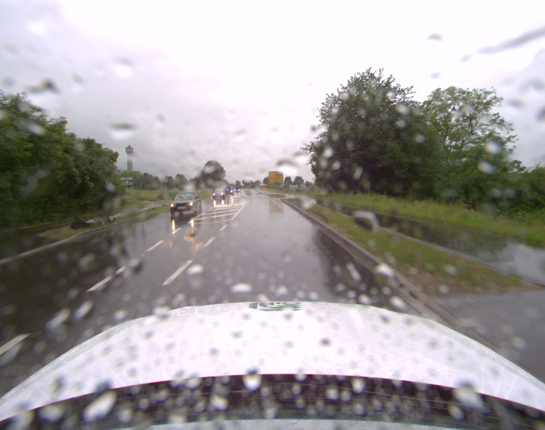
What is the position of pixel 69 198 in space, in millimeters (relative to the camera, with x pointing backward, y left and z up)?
(-17157, 11009, 907)

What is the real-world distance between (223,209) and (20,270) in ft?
44.7

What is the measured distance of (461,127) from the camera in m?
42.5

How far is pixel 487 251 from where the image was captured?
6439 mm

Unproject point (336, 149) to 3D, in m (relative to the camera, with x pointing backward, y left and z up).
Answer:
(-31.99, -6.51, 6.67)

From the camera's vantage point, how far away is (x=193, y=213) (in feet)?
80.7

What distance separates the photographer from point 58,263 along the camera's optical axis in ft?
51.2

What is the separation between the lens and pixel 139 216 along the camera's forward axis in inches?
729

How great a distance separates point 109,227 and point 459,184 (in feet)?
95.0

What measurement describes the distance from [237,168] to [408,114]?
19.9m

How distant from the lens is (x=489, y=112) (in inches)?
1555

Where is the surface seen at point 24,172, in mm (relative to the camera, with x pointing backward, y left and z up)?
(-12038, 9518, 1657)

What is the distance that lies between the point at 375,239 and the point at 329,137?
2623 cm

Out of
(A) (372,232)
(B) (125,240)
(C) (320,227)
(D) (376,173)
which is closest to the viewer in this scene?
(A) (372,232)

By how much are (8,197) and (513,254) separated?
15816mm

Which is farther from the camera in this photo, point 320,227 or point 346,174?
point 346,174

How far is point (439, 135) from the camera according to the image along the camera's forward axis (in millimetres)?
38312

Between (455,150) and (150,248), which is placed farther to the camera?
(455,150)

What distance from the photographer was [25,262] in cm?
1342

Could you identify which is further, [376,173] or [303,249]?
[376,173]

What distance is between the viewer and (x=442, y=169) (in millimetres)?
30478

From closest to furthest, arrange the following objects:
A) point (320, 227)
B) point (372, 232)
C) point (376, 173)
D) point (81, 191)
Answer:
point (372, 232) → point (320, 227) → point (81, 191) → point (376, 173)

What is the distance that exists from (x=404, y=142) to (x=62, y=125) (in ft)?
103
